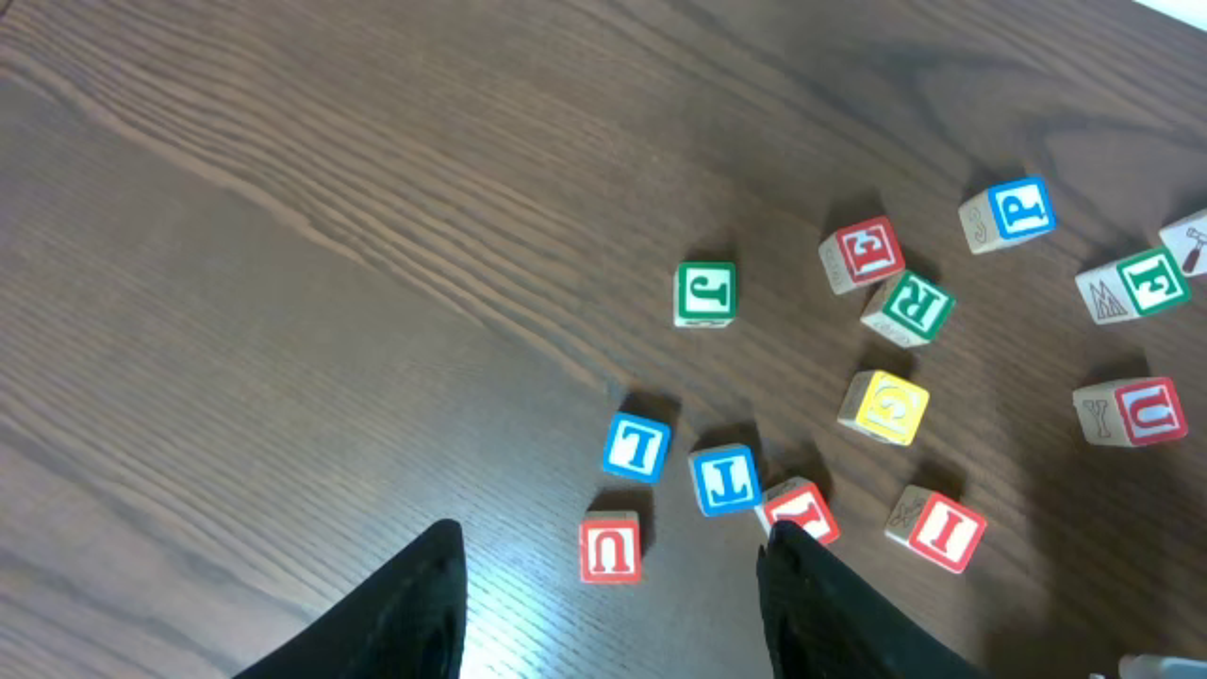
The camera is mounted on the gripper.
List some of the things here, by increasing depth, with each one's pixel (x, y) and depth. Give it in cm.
- white letter block: [932, 525], 30.4 cm
- white letter block: [1147, 412], 30.6 cm
- white letter block: [798, 500], 30.7 cm
- red letter block: [610, 546], 30.8 cm
- blue letter block: [725, 480], 31.0 cm
- yellow letter block: [881, 406], 31.1 cm
- green letter block: [1155, 283], 31.3 cm
- blue letter block: [636, 447], 31.3 cm
- green letter block: [909, 310], 31.6 cm
- blue letter block: [1023, 208], 32.0 cm
- red letter block: [864, 253], 32.0 cm
- green letter block: [706, 293], 32.1 cm

